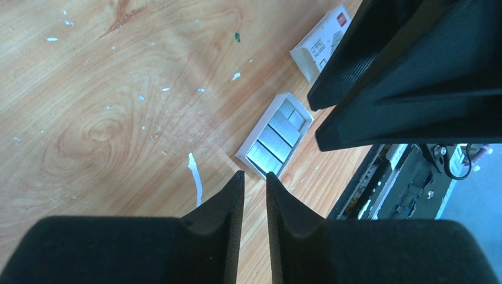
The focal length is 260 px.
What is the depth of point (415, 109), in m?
0.111
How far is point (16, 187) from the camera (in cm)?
11.4
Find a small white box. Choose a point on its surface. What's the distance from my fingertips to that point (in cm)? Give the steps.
Where the fingertips would meet: pixel (254, 176), depth ≈ 14.9 cm
Small white box: pixel (311, 53), depth ≈ 17.7 cm
Forward = object depth − fingertip depth = 17.7 − 14.9 = 2.8 cm
Right of the fingertips ≈ 3.9 cm
Down from the fingertips ≈ -8.2 cm
Straight-line distance = √(forward² + right² + down²) = √(2.8² + 3.9² + (-8.2)²) = 9.5 cm
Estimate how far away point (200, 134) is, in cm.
15.7
